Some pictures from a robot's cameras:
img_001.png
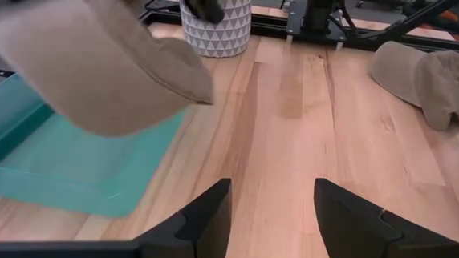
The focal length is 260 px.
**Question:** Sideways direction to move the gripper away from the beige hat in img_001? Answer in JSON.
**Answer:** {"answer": "left"}

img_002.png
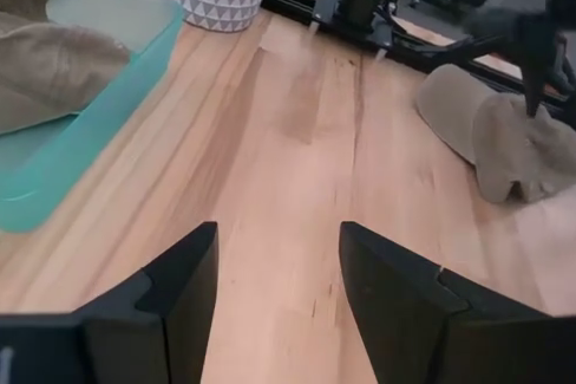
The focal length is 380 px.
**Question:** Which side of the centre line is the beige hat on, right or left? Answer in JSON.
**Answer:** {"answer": "right"}

